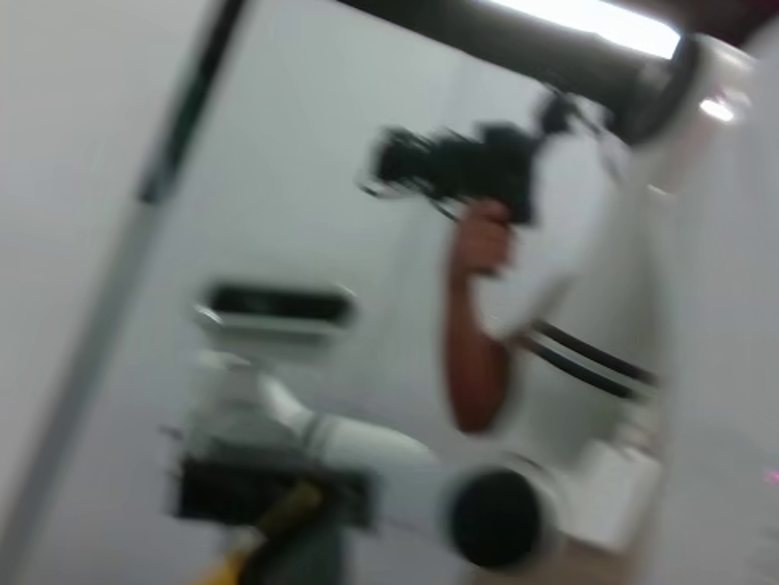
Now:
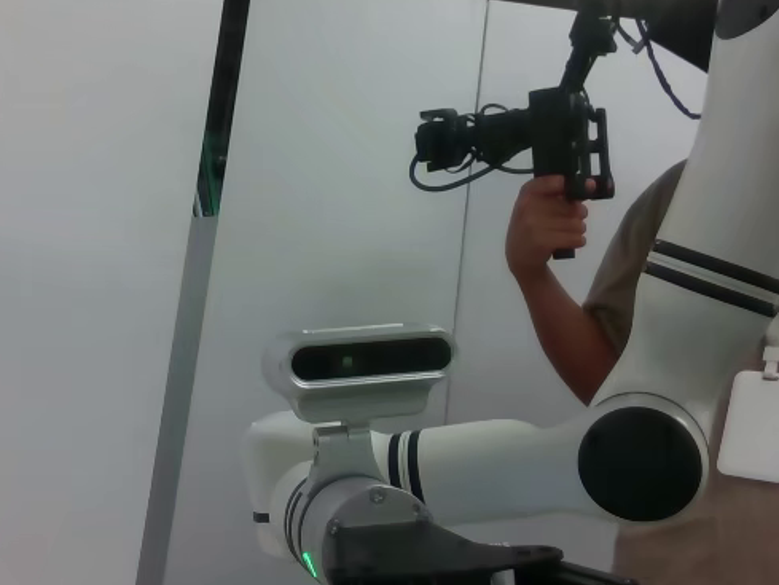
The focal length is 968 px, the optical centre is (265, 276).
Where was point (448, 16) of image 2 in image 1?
[426, 64]
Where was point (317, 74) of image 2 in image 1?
[291, 91]
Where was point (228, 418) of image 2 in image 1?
[134, 401]
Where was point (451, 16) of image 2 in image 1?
[429, 65]
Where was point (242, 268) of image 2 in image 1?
[179, 260]
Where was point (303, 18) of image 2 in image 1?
[289, 34]
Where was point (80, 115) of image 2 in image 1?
[43, 80]
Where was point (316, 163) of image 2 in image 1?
[271, 175]
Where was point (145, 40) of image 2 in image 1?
[121, 23]
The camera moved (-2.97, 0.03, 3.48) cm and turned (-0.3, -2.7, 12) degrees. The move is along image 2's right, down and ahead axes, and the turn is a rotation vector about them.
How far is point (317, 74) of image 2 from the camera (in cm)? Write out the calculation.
In image 1: (291, 91)
Lens distortion: small
Without the rotation = (291, 91) rotated by (0.3, 2.7, -12) degrees = (297, 79)
Parallax in x = 297 − 317 = -20 px
Pixels from centre = 297 − 265 = 32 px
Depth = (focal length × move right − pixels from centre × move ahead) / parallax = (968 × (-2.97) − 32 × 3.48) / (-20) = (-2874.96 − 111.36) / (-20) = -2986.32 / (-20) = 149.3 cm
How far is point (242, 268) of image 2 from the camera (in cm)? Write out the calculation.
In image 1: (179, 260)
Lens distortion: small
Without the rotation = (179, 260) rotated by (0.3, 2.7, -12) degrees = (223, 268)
Parallax in x = 223 − 242 = -19 px
Pixels from centre = 223 − 265 = -42 px
Depth = (focal length × move right − pixels from centre × move ahead) / parallax = (968 × (-2.97) − (-42) × 3.48) / (-19) = (-2874.96 − (-146.16)) / (-19) = -2728.8 / (-19) = 143.6 cm
